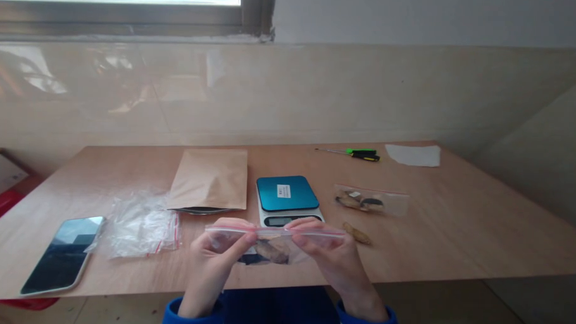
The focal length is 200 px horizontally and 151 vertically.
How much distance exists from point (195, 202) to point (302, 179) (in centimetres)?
26.6

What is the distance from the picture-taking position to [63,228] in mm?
327

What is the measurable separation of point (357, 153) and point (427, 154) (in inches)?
8.76

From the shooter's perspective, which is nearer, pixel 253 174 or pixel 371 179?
pixel 253 174

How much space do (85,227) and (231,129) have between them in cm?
49.4

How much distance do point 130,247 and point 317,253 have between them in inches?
13.23

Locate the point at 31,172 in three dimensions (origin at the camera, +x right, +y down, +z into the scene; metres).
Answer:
(-0.873, 0.046, 0.547)

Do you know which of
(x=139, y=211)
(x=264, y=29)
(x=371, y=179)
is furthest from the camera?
(x=371, y=179)

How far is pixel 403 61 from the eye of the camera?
1.940 ft

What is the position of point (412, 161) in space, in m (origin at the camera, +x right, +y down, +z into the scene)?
(0.378, -0.002, 0.707)

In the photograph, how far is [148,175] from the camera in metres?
0.514

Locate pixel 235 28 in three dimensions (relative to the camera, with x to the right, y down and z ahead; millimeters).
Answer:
(-116, -393, 439)

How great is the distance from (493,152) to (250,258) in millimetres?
1020

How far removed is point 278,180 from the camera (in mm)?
512

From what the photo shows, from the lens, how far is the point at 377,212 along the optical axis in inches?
19.69

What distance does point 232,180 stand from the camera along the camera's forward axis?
0.466 m

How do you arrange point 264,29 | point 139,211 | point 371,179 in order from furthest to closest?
point 371,179 → point 264,29 → point 139,211

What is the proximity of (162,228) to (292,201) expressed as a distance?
28.0cm

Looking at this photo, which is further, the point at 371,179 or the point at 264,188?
the point at 371,179

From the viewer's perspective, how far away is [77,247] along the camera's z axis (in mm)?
307

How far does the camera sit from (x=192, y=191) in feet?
1.382

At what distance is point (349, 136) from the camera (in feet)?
2.359

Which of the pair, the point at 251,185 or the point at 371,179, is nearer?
the point at 251,185
